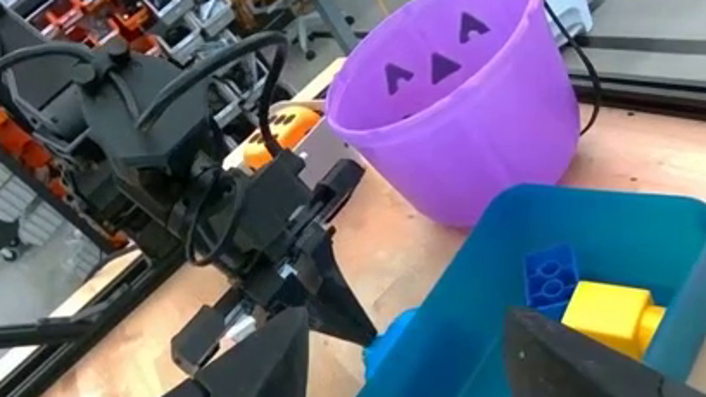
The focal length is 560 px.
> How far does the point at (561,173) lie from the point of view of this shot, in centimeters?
41 cm.
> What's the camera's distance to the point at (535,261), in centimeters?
35 cm.
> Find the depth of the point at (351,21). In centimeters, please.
373 cm.
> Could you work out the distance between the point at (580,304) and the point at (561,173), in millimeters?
137 mm.
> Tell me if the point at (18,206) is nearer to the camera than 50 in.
No.
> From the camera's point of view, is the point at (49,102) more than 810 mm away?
No.
